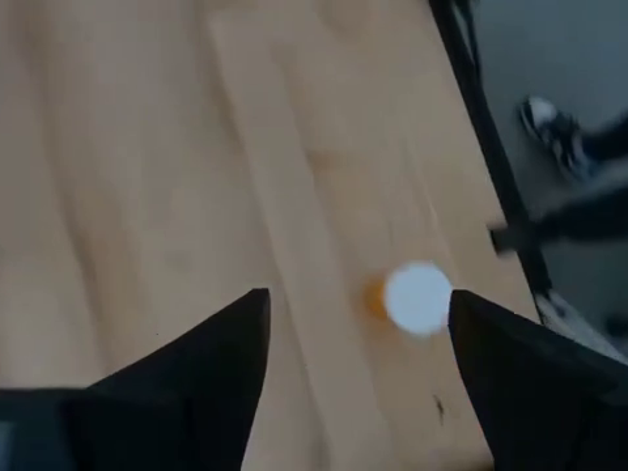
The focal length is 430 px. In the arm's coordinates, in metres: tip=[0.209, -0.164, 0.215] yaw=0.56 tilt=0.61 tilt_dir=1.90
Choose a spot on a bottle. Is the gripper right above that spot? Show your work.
Bottle: at (411, 297)
Going straight down, the gripper lands at: (297, 334)
Error right in the image ≈ 0.068 m
Error up in the image ≈ 0.021 m
Image right, in the arm's axes = (cos(yaw), sin(yaw)) = (cos(0.56), sin(0.56)) = (0.847, 0.531)
Image up, in the arm's axes = (-sin(yaw), cos(yaw)) = (-0.531, 0.847)
Move = error right · image right + error up · image up = 0.068 · (0.847, 0.531) + 0.021 · (-0.531, 0.847) = (0.046, 0.054) m
New position = tip + move = (0.209, -0.164) + (0.046, 0.054) = (0.255, -0.110) m
Length of the move = √(0.046² + 0.054²) = 0.071 m
Lined up (within 0.02 m)? 0.071 ≥ 0.02, so no
